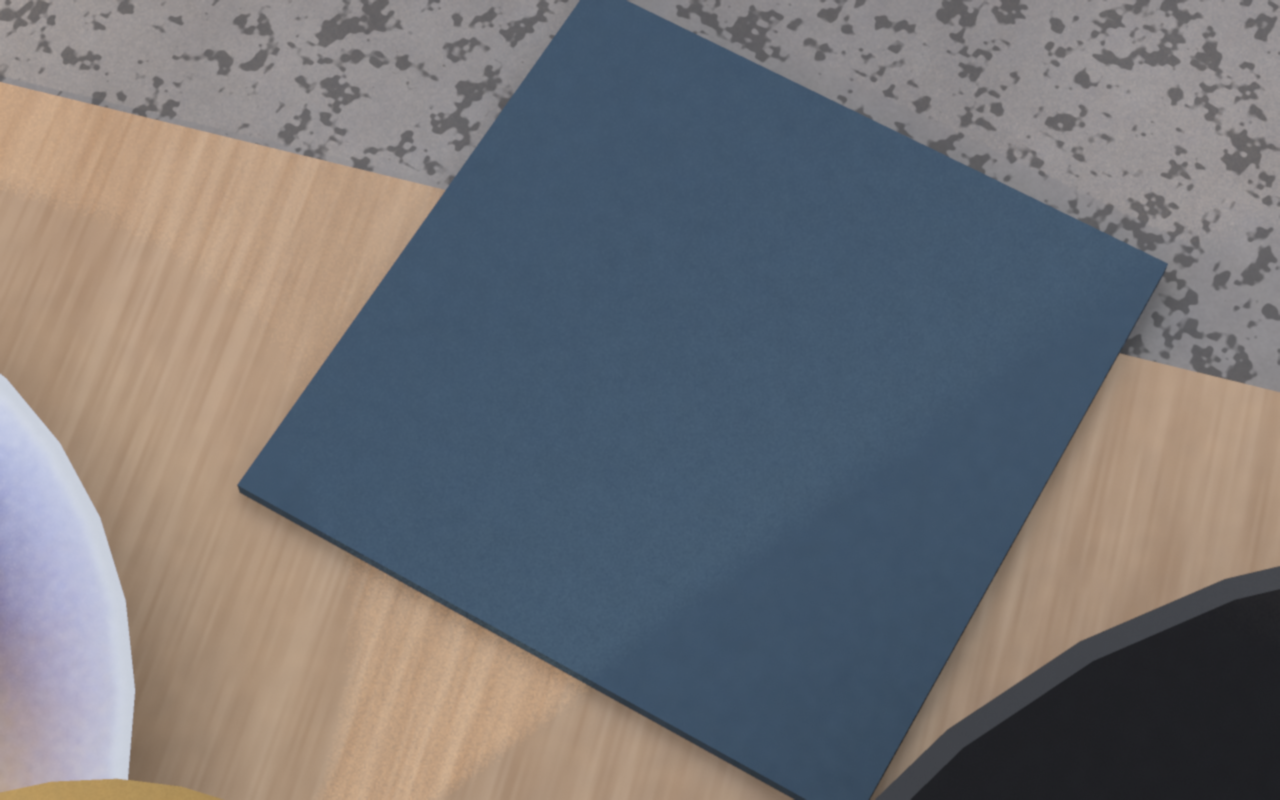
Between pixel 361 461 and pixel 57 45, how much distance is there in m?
0.092

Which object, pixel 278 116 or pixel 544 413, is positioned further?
pixel 278 116

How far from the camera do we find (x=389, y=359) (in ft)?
1.288

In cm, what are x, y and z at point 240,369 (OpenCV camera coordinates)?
(-6.0, -0.5, 39.5)

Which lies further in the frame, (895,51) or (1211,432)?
(895,51)

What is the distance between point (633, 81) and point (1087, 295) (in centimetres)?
7.9

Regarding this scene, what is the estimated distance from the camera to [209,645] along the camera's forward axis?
37.6 centimetres

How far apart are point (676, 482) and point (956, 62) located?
0.089 m

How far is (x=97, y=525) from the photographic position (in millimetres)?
361

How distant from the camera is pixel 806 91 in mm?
414

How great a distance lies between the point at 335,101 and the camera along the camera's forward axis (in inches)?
16.42

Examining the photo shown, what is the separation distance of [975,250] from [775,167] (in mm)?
34

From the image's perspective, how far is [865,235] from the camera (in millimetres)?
402

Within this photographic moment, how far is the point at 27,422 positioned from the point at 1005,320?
145mm

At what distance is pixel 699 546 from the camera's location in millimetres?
380

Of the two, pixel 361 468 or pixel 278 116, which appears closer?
pixel 361 468

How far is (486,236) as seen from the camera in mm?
402

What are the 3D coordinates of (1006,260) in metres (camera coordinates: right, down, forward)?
(0.056, -0.021, 0.400)

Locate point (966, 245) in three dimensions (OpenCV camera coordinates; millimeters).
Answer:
(50, -24, 402)

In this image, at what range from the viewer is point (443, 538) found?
38.0cm
